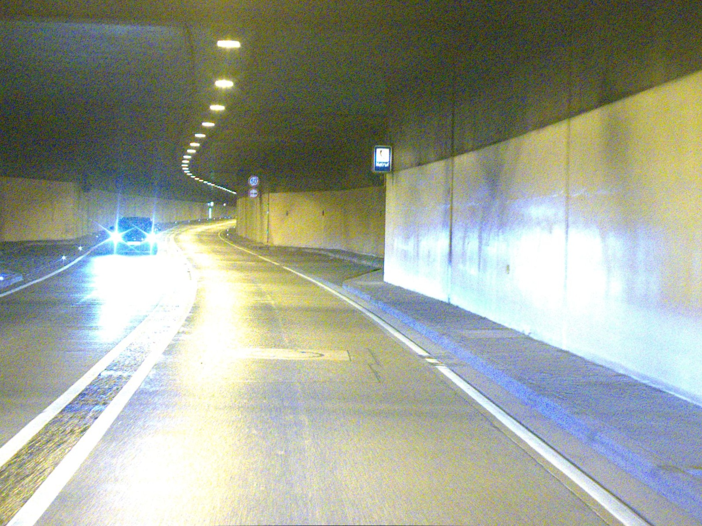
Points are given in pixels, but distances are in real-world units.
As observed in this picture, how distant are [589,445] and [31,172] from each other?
57.6 m

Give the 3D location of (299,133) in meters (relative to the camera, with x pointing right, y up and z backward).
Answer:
(-2.18, 5.41, -62.80)

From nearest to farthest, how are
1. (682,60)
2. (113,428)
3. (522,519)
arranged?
(522,519), (113,428), (682,60)

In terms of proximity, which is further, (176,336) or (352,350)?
(176,336)

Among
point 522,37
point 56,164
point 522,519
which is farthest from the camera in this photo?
point 56,164

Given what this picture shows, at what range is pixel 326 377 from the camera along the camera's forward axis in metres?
14.7

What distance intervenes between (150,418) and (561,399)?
3.33 meters

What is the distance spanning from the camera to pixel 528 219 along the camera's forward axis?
20252 millimetres

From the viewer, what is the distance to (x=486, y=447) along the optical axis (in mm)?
10271

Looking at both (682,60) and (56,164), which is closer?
(682,60)

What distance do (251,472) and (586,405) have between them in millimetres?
3480

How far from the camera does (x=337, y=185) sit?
68.1m

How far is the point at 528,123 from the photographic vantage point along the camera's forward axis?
2040cm

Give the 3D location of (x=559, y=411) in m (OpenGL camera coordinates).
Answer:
(1.67, -1.19, -12.13)

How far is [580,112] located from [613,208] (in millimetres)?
1999

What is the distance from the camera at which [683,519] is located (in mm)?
7926

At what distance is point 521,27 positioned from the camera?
20693mm

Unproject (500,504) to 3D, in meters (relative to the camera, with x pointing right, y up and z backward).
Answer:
(0.82, -1.32, -8.29)

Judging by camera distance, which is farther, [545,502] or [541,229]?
[541,229]

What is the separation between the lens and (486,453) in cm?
1004

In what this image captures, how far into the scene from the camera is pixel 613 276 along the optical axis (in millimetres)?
15199

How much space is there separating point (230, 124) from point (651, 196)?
139ft

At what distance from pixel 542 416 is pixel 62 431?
12.7 feet
